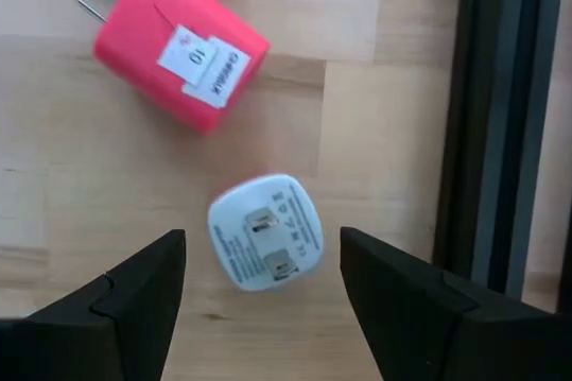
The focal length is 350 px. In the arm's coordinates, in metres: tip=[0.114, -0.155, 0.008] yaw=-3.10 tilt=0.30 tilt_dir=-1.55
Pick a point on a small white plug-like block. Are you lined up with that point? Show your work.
Small white plug-like block: at (264, 230)
Spot straight below the gripper: (270, 247)
Offset right in the image ≈ -0.003 m
Offset up in the image ≈ 0.007 m
Image right, in the arm's axes = (cos(yaw), sin(yaw)) = (cos(-3.10), sin(-3.10)) = (-0.999, -0.042)
Image up, in the arm's axes = (-sin(yaw), cos(yaw)) = (0.042, -0.999)
Move = offset right · image right + offset up · image up = -0.003 · (-0.999, -0.042) + 0.007 · (0.042, -0.999) = (0.003, -0.007) m
New position = tip + move = (0.114, -0.155) + (0.003, -0.007) = (0.117, -0.162) m
Length of the move = √(0.003² + (-0.007)²) = 0.008 m
Lined up (within 0.02 m)? 0.008 < 0.02, so yes
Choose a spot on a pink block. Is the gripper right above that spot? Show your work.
Pink block: at (183, 58)
Spot straight below the gripper: (270, 247)
Offset right in the image ≈ -0.025 m
Offset up in the image ≈ 0.053 m
Image right, in the arm's axes = (cos(yaw), sin(yaw)) = (cos(-3.10), sin(-3.10)) = (-0.999, -0.042)
Image up, in the arm's axes = (-sin(yaw), cos(yaw)) = (0.042, -0.999)
Move = offset right · image right + offset up · image up = -0.025 · (-0.999, -0.042) + 0.053 · (0.042, -0.999) = (0.027, -0.052) m
New position = tip + move = (0.114, -0.155) + (0.027, -0.052) = (0.141, -0.207) m
Length of the move = √(0.027² + (-0.052)²) = 0.059 m
Lined up (within 0.02 m)? 0.059 ≥ 0.02, so no
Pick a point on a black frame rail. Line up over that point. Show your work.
Black frame rail: at (489, 138)
Spot straight below the gripper: (270, 247)
Offset right in the image ≈ 0.073 m
Offset up in the image ≈ 0.034 m
Image right, in the arm's axes = (cos(yaw), sin(yaw)) = (cos(-3.10), sin(-3.10)) = (-0.999, -0.042)
Image up, in the arm's axes = (-sin(yaw), cos(yaw)) = (0.042, -0.999)
Move = offset right · image right + offset up · image up = 0.073 · (-0.999, -0.042) + 0.034 · (0.042, -0.999) = (-0.071, -0.037) m
New position = tip + move = (0.114, -0.155) + (-0.071, -0.037) = (0.043, -0.192) m
Length of the move = √((-0.071)² + (-0.037)²) = 0.080 m
Lined up before the move (within 0.02 m)? 0.080 ≥ 0.02, so no
